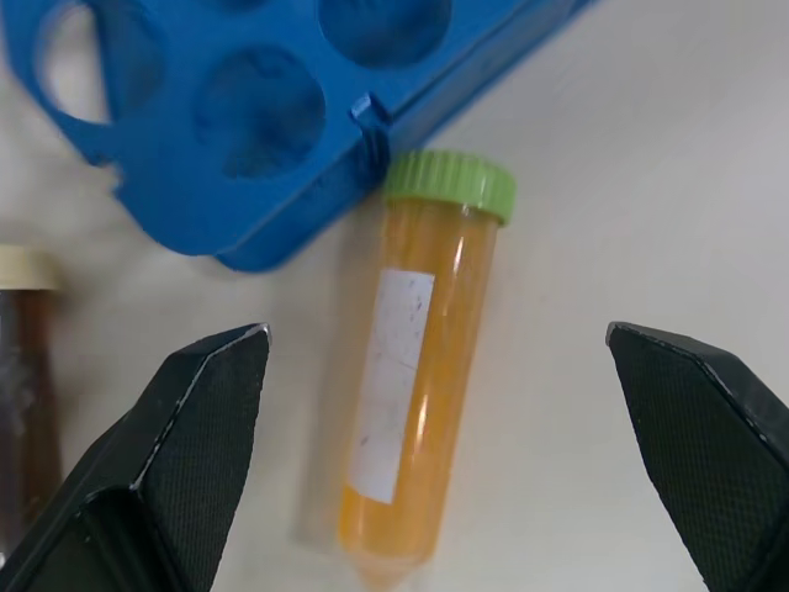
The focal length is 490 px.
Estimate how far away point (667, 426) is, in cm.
8.0
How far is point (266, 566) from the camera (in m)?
0.14
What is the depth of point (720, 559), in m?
0.07
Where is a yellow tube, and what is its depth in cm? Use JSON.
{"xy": [439, 239], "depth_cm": 12.1}
